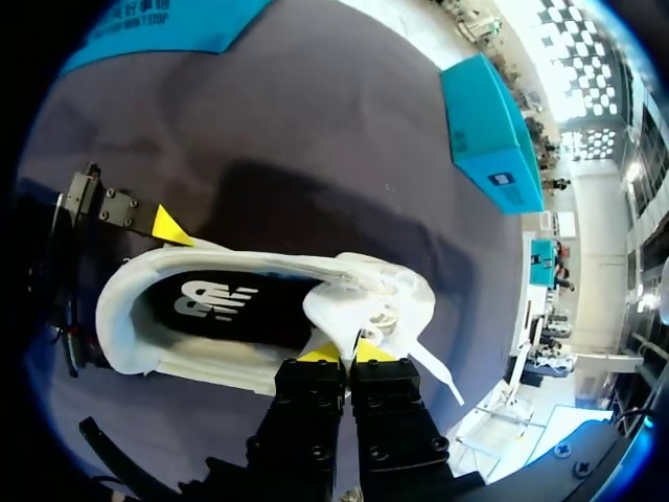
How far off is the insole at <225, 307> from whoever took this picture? About 13.4 cm.
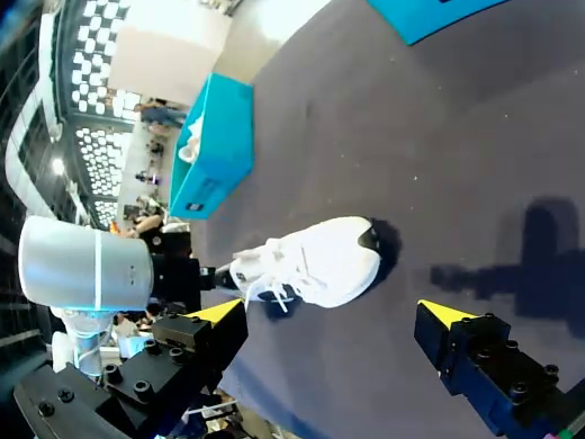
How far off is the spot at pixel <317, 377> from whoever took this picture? About 33.9 cm.
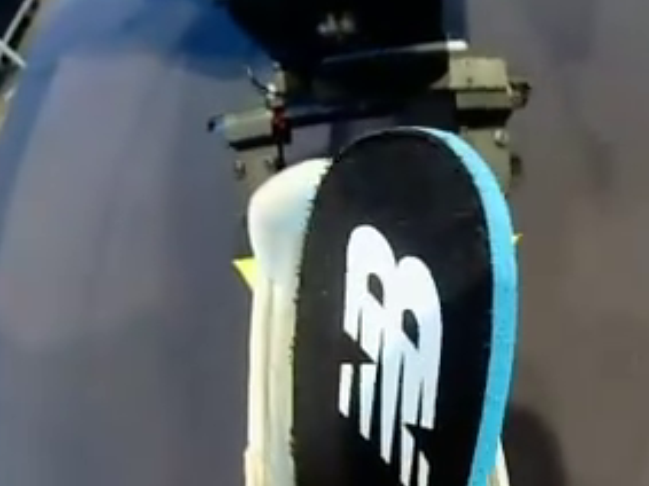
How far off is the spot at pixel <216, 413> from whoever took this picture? About 23.9 cm.
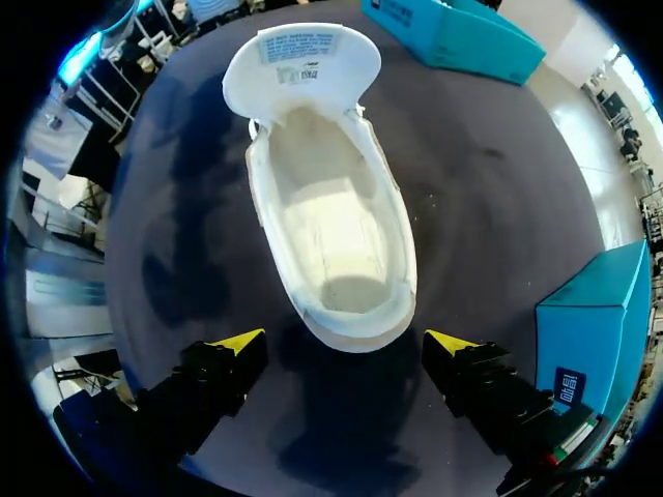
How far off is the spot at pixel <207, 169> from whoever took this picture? About 22.5 cm.
